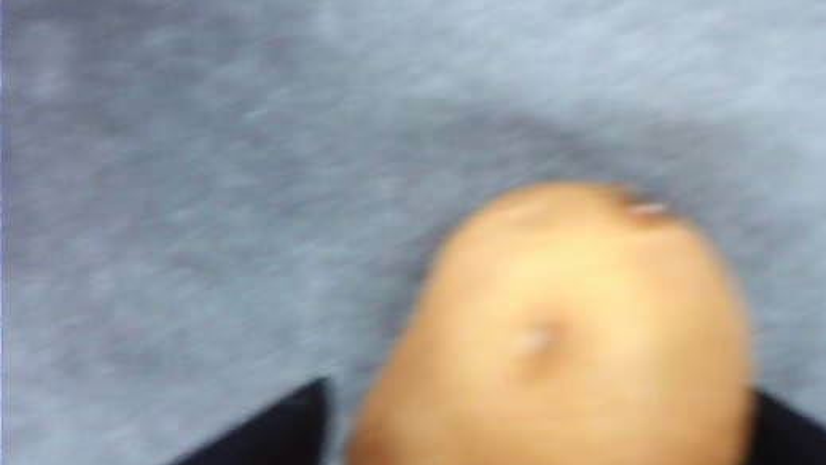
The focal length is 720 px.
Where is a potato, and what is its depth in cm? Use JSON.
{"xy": [549, 429], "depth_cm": 8.9}
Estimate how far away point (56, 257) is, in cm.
16.8
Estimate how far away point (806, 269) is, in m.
0.14
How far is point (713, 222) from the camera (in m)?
0.14
